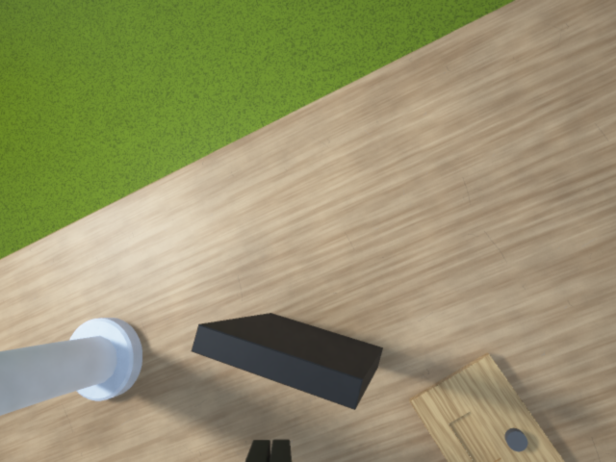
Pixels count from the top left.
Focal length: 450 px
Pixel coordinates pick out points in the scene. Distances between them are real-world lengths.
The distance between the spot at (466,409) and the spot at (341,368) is 0.173 m.
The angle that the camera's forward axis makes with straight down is 16°.
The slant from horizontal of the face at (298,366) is 0°.
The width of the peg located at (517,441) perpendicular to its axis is 0.016 m.
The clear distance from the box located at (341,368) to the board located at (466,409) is 0.040 m.
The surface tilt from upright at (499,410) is 90°.
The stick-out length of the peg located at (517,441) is 0.010 m.
